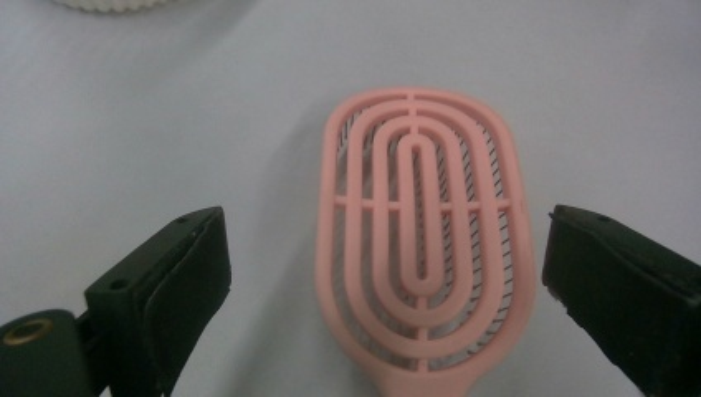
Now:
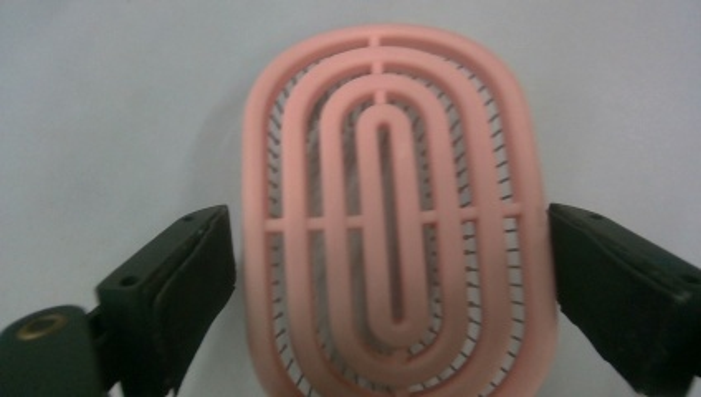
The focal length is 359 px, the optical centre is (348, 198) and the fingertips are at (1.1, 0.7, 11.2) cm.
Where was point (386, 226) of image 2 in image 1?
[415, 210]
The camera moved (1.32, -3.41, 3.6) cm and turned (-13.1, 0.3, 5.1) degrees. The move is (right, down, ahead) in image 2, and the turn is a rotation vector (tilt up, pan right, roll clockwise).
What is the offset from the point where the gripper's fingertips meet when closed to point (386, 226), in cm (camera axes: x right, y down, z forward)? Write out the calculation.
In image 1: (415, 210)
Lens distortion: small
Corrected for the turn = (415, 210) rotated by (13.1, -0.3, -5.1) degrees = (412, 121)
Shift in y = 121 - 226 = -105 px
Pixels from centre = 121 - 198 = -77 px
Depth = (focal length * move down - pixels from centre * move ahead) / shift = (359 * (-3.41) - (-77) * 3.6) / (-105) = (-1224.19 - (-277.2)) / (-105) = -946.99 / (-105) = 9.0 cm
Right of the camera = (x - centre x) * depth / focal length = (386 - 348) * 9.0 / 359 = 1.0 cm
Down from the camera = (y - centre y) * depth / focal length = (226 - 198) * 9.0 / 359 = 0.7 cm
Offset = (right, down, depth) - fingertips = (1.0, 0.7, 9.0) - (1.1, 0.7, 11.2) = (-0.1, 0.0, -2.2) cm
Would closing now pinch that exact spot? yes
